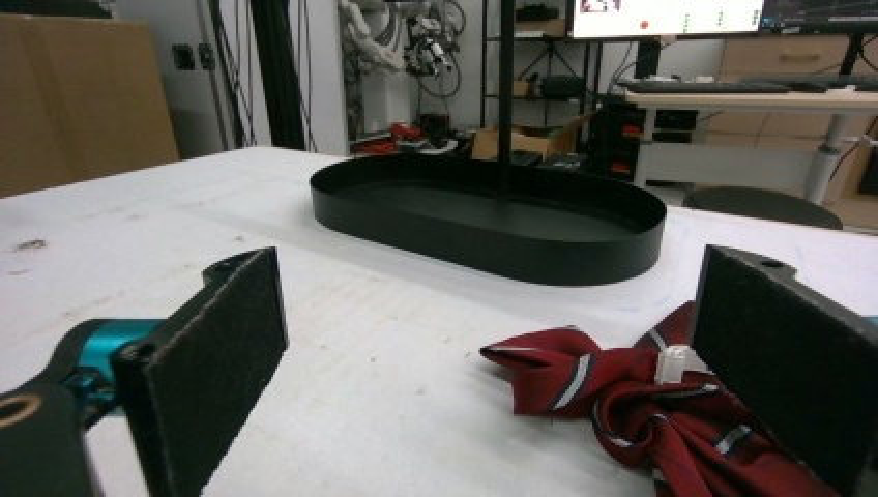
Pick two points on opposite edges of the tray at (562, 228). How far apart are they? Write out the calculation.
Physical size ≈ 25.2 cm
Edges: (313, 193), (660, 243)
Size in pixels = √((660 - 313)² + (243 - 193)²) = 351 px
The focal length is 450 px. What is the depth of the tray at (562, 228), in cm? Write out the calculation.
Depth = focal length × physical size / size in pixels = 450 × 25.2 / 351 = 32.3 cm
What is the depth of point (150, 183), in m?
0.501
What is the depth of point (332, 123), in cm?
249.7
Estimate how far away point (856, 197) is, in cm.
199.3
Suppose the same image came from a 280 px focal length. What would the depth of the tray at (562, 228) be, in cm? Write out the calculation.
Depth = focal length × physical size / size in pixels = 280 × 25.2 / 351 = 20.1 cm
